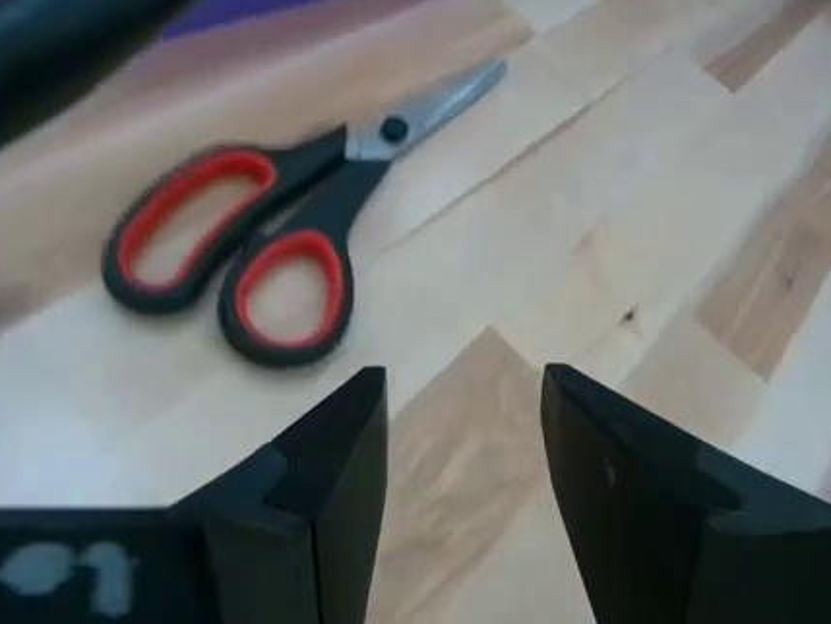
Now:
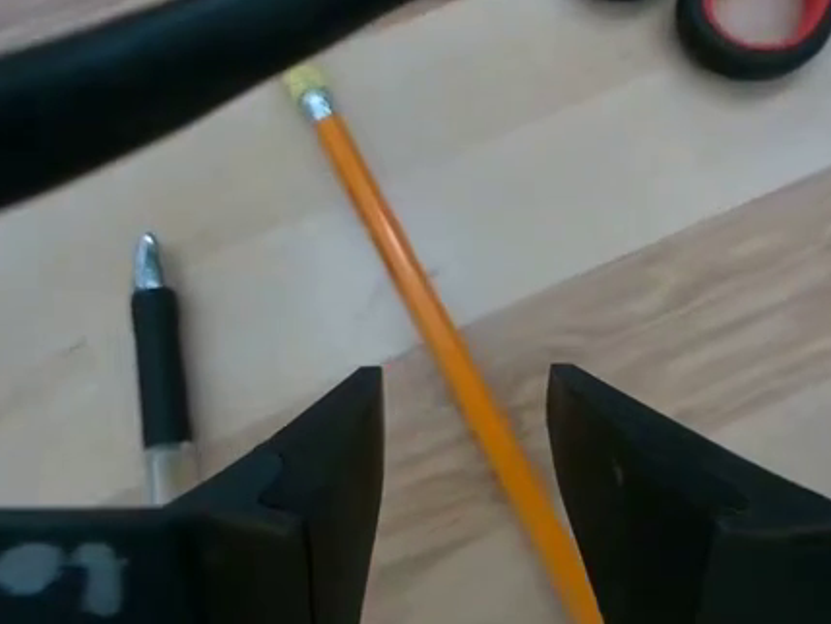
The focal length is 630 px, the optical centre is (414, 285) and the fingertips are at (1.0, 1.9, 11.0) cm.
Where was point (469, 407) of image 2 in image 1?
out of view
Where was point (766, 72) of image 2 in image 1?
[307, 357]
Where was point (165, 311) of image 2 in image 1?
out of view
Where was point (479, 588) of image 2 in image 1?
out of view
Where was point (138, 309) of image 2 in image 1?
out of view
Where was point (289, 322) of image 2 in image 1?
out of view
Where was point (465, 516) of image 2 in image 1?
out of view
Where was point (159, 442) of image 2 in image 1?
out of view
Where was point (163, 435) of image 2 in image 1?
out of view
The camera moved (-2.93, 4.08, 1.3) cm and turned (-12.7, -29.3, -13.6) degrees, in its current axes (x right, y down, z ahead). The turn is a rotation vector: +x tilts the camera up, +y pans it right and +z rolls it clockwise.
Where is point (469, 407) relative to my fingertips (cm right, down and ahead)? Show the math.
Same point in image 1: out of view, so can't triangulate
Depth ≈ 15.2 cm
Right of the camera = (x - centre x) × depth / focal length = (469 - 414) × 15.2 / 630 = 1.3 cm
Down from the camera = (y - centre y) × depth / focal length = (407 - 285) × 15.2 / 630 = 2.9 cm
Offset = (right, down, depth) - fingertips = (1.3, 2.9, 15.2) - (1.0, 1.9, 11.0) = (0.3, 1.0, 4.2) cm
If I closed now, would that point be between the fingertips? no
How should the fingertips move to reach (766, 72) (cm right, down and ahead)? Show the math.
Same point in image 1: (307, 357)
Lens distortion: small
Without the rotation = (307, 357) rotated by (12.7, 29.3, 13.6) degrees = (640, 227)
Disparity in y = 227 - 72 = 155 px
Pixels from centre = 227 - 285 = -58 px
Depth = (focal length × move down - pixels from centre × move ahead) / disparity = (630 × 4.08 - (-58) × 1.3) / 155 = (2570.4 - (-75.4)) / 155 = 2645.8 / 155 = 17.1 cm
Right of the camera = (x - centre x) × depth / focal length = (766 - 414) × 17.1 / 630 = 9.6 cm
Down from the camera = (y - centre y) × depth / focal length = (72 - 285) × 17.1 / 630 = -5.8 cm
Offset = (right, down, depth) - fingertips = (9.6, -5.8, 17.1) - (1.0, 1.9, 11.0) = (8.6, -7.7, 6.1) cm
If I closed now, would that point be between the fingertips? no
